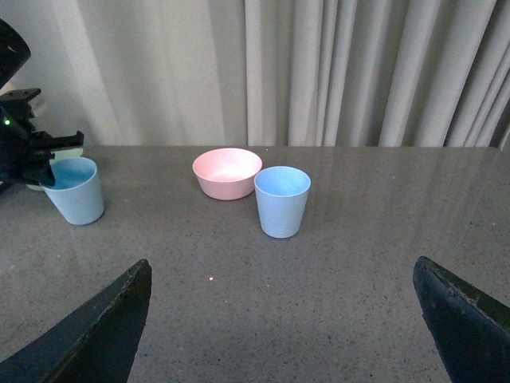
The cup at (282, 187) has a width of 66 millimetres.
Judging from the image, the cup at (282, 187) is about 105 millimetres long.
In this photo, of the pink bowl and the cup at (282, 187), the more distant one is the pink bowl.
